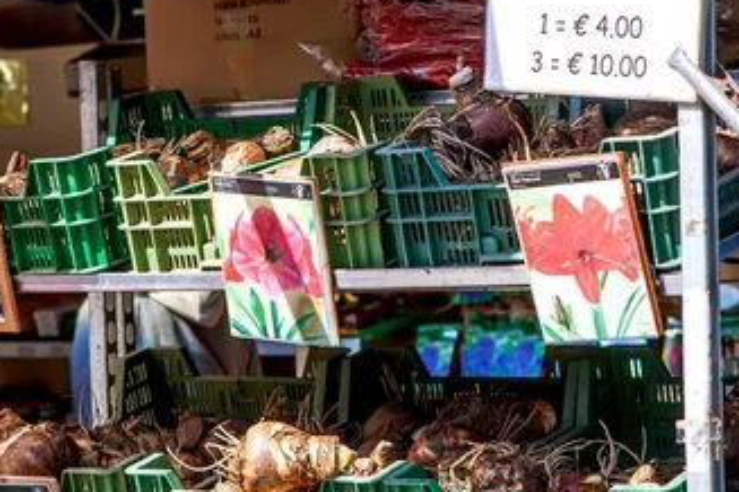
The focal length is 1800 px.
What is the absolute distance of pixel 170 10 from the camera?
3.99 meters

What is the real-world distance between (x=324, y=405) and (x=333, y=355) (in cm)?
14

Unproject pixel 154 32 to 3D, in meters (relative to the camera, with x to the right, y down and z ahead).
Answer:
(-0.48, -0.47, 4.03)

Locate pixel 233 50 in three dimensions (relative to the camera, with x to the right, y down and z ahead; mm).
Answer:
(-292, -422, 3922)

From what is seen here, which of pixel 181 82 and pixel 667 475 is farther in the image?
pixel 181 82

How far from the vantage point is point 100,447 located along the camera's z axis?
3.55 meters

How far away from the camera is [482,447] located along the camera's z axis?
3.22 metres

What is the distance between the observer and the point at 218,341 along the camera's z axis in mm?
5553

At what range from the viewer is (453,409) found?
3.53m

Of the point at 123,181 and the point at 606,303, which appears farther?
the point at 123,181

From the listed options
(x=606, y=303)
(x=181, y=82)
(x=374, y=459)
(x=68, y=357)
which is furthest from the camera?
(x=68, y=357)

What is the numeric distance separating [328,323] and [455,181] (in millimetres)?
326

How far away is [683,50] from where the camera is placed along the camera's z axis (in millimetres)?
2581

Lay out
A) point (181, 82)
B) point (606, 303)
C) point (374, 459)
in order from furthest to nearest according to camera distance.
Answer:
point (181, 82) → point (374, 459) → point (606, 303)

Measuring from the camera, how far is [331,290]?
305cm

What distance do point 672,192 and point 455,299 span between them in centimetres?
299

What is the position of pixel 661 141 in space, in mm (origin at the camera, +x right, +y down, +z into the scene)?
(451, -163, 2773)

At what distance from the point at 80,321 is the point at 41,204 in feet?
6.73

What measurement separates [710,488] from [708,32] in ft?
2.21

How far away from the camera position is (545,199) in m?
2.77

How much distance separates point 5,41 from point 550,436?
13.8 ft

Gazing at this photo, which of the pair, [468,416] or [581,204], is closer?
[581,204]

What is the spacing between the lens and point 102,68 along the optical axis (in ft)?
13.4
